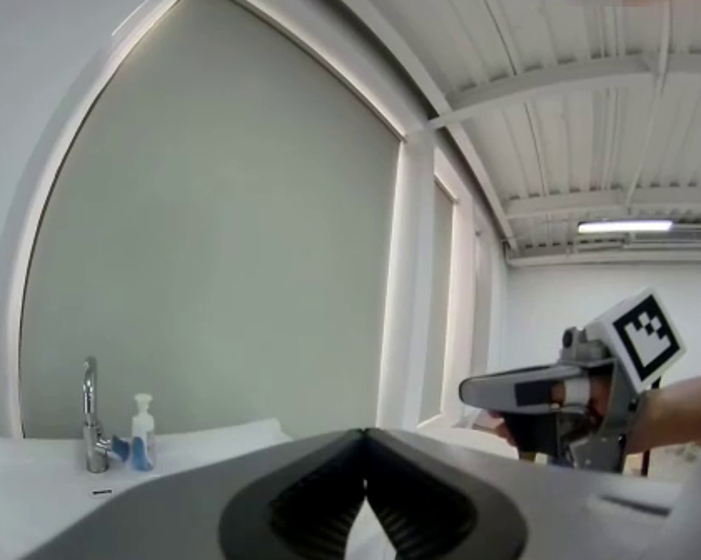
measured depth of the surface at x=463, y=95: 61.8 in
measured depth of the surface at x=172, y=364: 25.3 in
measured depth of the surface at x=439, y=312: 81.3 in
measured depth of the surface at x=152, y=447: 15.3 in
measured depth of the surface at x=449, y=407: 79.5 in
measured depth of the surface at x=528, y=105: 60.0 in
